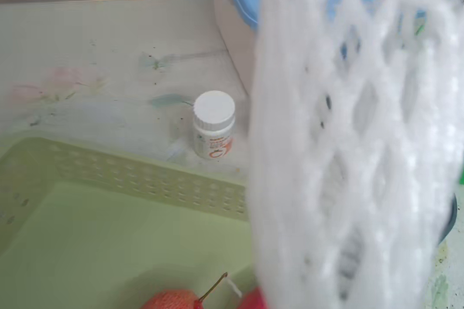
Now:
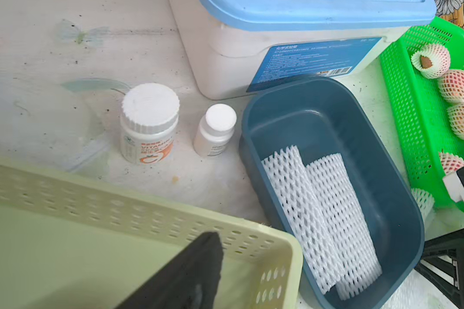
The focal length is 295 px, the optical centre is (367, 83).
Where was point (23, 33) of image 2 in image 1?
[117, 66]
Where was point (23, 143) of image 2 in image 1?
[127, 148]
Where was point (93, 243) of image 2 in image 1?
[182, 220]
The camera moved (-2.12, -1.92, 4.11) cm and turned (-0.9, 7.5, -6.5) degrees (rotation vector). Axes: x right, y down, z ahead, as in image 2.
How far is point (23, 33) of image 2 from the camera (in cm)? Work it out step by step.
Match in image 1: (117, 66)
Lens distortion: small
With the camera's turn undone = (117, 66) rotated by (0.9, -7.5, 6.5) degrees = (46, 24)
Shift in x = 46 - 23 = 23 px
Pixels from centre = 46 - 367 = -321 px
Depth = (focal length * move right - pixels from centre * move ahead) / shift = (295 * (-2.12) - (-321) * 4.11) / 23 = (-625.4 - (-1319.31)) / 23 = 693.91 / 23 = 30.2 cm
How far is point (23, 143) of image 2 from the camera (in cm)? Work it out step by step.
Match in image 1: (127, 148)
Lens distortion: small
With the camera's turn undone = (127, 148) rotated by (0.9, -7.5, 6.5) degrees = (49, 118)
Shift in x = 49 - 23 = 26 px
Pixels from centre = 49 - 367 = -318 px
Depth = (focal length * move right - pixels from centre * move ahead) / shift = (295 * (-2.12) - (-318) * 4.11) / 26 = (-625.4 - (-1306.98)) / 26 = 681.58 / 26 = 26.2 cm
